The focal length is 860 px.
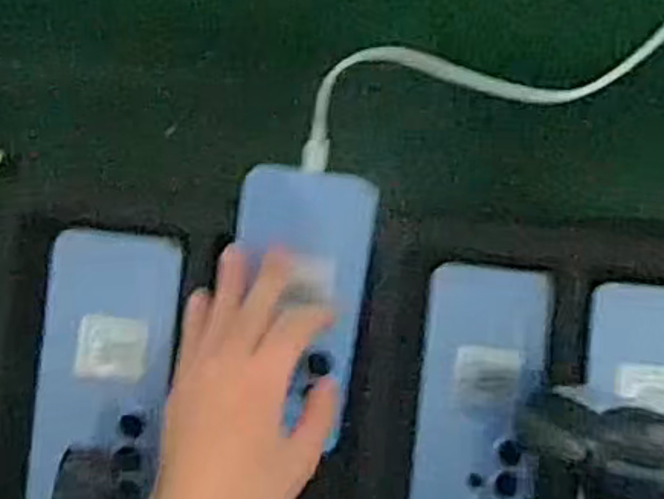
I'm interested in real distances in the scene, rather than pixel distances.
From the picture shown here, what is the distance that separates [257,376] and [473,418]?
0.167 metres

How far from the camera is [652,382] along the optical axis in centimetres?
54.9

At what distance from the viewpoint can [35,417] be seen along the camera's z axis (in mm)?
509

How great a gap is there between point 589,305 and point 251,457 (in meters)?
0.248

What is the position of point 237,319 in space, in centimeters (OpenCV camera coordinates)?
(-5.3, 3.9, 47.6)

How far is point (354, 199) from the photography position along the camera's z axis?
0.515m

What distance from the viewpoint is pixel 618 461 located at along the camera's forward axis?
1.433ft

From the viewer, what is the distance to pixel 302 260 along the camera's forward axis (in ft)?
1.678

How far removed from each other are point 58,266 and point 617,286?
34.7 cm

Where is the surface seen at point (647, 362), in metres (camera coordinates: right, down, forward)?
(0.197, 0.071, 0.550)

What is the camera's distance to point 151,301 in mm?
520

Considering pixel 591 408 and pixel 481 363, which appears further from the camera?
pixel 481 363

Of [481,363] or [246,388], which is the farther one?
[481,363]

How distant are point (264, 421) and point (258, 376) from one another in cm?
2.3

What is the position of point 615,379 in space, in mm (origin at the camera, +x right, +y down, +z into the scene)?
(176, 81, 547)

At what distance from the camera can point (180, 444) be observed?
0.431 meters

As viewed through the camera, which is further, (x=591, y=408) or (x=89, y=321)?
(x=89, y=321)

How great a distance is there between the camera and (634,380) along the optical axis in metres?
0.549

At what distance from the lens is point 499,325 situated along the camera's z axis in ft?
1.787

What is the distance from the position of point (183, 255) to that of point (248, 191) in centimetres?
5.8

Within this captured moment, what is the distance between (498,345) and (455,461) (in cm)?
7.6
